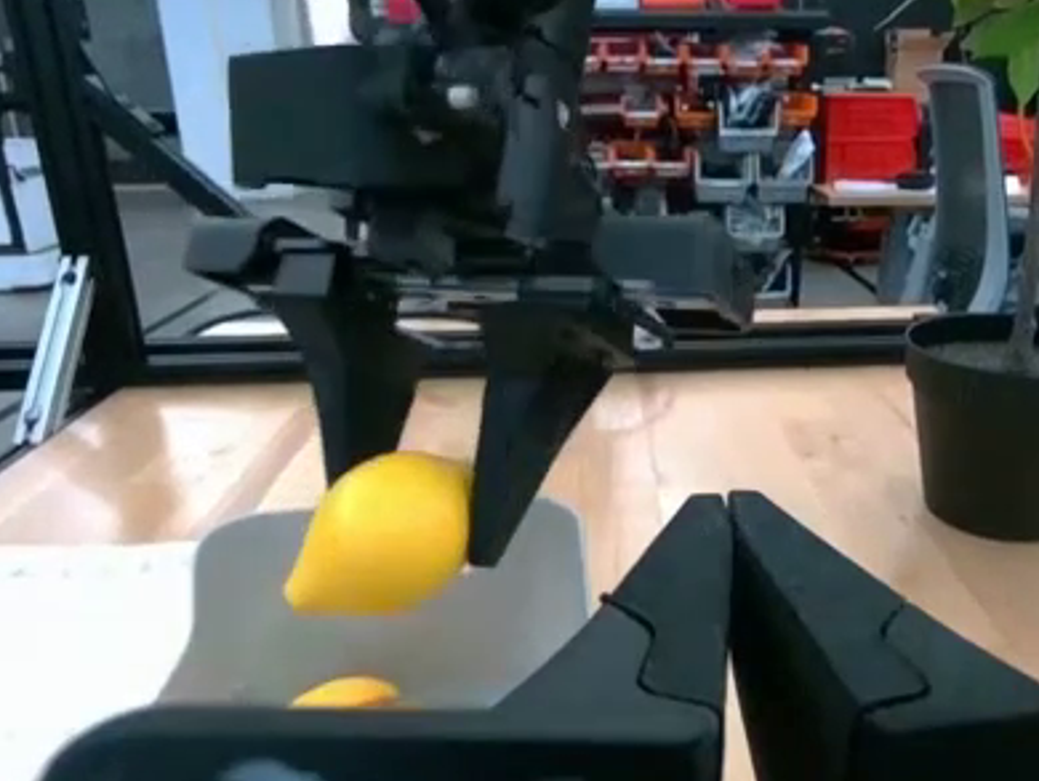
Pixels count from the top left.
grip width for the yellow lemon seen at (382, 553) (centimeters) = 5
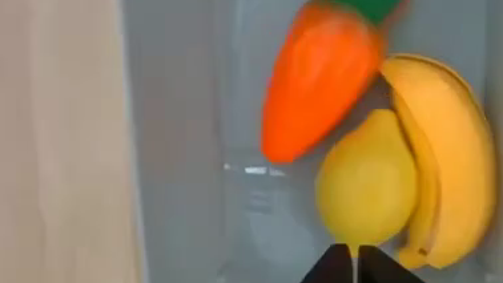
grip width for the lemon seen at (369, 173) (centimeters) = 4
